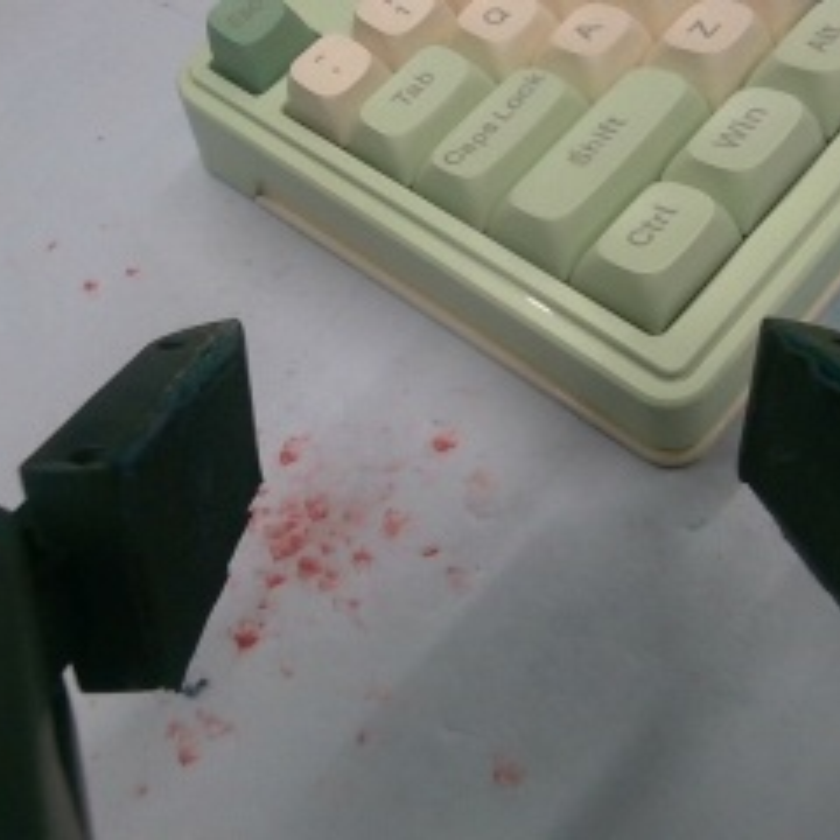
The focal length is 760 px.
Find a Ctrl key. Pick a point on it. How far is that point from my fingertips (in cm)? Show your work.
Where the fingertips would meet: at (496, 388), depth ~ 10.8 cm
Ctrl key: at (670, 239), depth ~ 11.7 cm
Forward = object depth - fingertip depth = 11.7 - 10.8 = 0.9 cm
Right of the fingertips ~ 2.7 cm
Down from the fingertips ~ -2.3 cm
Distance = sqrt(forward**2 + right**2 + down**2) = sqrt(0.9**2 + 2.7**2 + (-2.3)**2) = 3.7 cm
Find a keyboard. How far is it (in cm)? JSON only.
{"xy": [614, 176], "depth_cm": 12.4}
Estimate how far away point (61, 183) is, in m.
0.22
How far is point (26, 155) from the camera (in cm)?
22.7
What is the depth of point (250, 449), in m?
0.11
